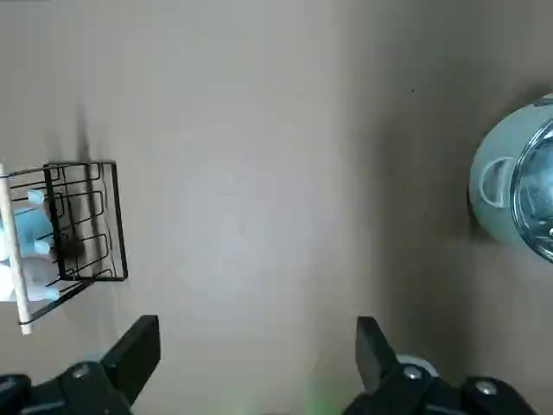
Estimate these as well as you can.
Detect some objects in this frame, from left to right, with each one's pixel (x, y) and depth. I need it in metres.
1. black wire basket: [80, 201]; 0.636 m
2. light green pot: [507, 174]; 0.460 m

